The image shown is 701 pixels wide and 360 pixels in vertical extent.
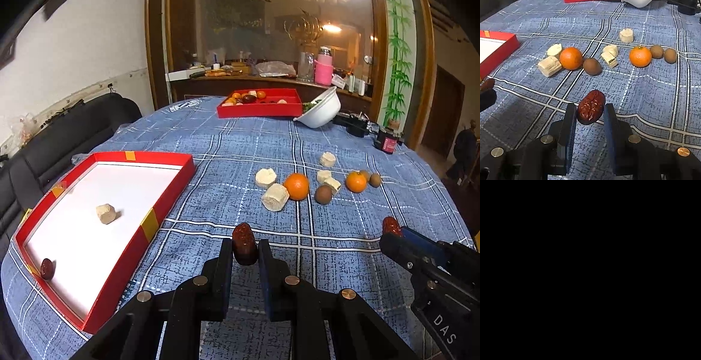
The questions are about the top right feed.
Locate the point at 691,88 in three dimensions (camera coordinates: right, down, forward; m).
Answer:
(0.134, 0.001, 0.186)

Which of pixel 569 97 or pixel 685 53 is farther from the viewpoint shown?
pixel 685 53

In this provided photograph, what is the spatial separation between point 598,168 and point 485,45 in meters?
0.378

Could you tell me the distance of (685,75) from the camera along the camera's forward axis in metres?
0.202

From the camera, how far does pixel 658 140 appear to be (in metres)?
0.150

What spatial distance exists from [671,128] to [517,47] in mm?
313

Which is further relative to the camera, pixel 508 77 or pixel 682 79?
pixel 508 77

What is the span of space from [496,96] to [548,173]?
0.127 meters

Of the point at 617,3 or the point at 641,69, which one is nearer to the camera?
the point at 641,69

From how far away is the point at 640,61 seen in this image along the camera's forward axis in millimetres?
216

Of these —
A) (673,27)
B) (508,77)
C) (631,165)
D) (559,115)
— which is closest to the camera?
(631,165)

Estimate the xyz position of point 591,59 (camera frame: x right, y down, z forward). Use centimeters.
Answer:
(0.2, -4.1, 21.7)

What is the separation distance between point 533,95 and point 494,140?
0.082m

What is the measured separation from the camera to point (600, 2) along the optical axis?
0.441m

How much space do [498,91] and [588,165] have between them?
177 millimetres

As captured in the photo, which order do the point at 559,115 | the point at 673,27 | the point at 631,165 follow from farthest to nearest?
the point at 673,27 → the point at 559,115 → the point at 631,165

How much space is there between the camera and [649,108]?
0.177m

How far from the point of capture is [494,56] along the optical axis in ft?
0.855

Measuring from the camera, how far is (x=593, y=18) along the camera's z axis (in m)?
0.370

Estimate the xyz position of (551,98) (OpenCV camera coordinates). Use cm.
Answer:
(-5.1, 1.2, 20.6)

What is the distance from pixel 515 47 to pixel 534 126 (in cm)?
20.1

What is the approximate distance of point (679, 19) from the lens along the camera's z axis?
1.050 feet

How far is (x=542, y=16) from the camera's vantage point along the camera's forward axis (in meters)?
0.417
